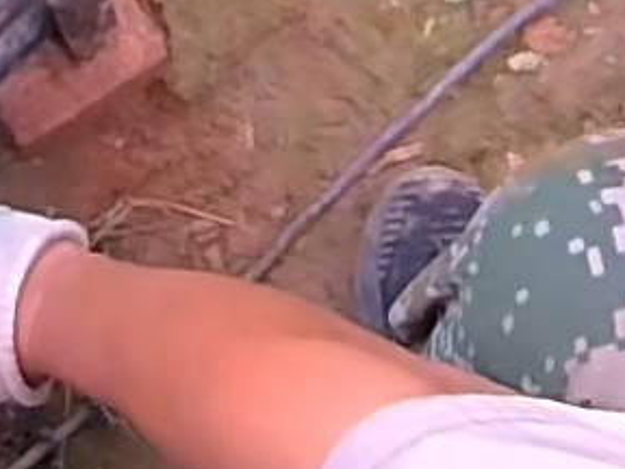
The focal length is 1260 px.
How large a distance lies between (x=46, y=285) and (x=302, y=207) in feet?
1.014

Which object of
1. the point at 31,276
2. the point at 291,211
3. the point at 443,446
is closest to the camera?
the point at 443,446

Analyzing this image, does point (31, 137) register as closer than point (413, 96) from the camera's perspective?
Yes

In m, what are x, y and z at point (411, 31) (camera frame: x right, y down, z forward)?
(0.066, -0.138, 0.886)

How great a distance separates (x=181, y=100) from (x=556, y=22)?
0.262m

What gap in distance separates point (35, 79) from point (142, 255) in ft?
0.463

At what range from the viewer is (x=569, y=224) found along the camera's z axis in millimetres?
417

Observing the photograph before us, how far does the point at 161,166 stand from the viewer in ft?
2.814

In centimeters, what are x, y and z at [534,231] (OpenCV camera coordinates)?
(7.2, -0.1, 42.2)

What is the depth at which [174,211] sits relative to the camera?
2.818 feet

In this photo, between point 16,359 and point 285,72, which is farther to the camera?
point 285,72

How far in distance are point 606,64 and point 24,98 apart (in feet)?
1.314

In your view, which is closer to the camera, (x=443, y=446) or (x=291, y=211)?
(x=443, y=446)

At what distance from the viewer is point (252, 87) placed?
87.5 centimetres

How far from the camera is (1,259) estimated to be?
0.613 m

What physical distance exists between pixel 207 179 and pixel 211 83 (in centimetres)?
6.5

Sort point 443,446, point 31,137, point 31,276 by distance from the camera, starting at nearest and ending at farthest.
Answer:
point 443,446 → point 31,276 → point 31,137

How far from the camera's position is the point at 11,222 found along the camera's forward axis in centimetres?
63.4

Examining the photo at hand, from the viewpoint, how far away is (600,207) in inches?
16.43

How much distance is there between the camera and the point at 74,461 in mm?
829

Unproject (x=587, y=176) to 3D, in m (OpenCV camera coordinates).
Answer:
(0.089, -0.019, 0.429)

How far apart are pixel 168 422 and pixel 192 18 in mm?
427

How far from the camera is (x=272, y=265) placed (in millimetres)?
878
